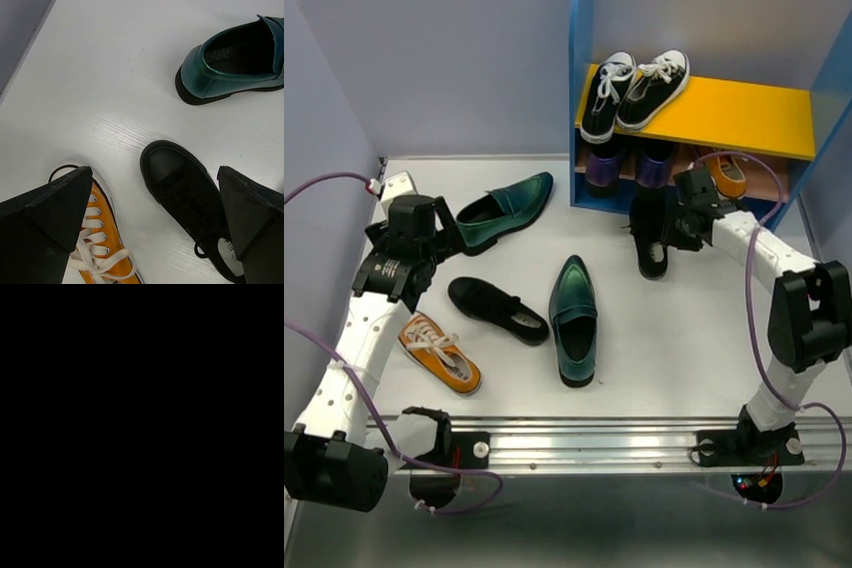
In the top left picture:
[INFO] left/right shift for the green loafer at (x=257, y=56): right: 14.9 centimeters
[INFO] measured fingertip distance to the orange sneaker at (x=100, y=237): 19.0 centimeters
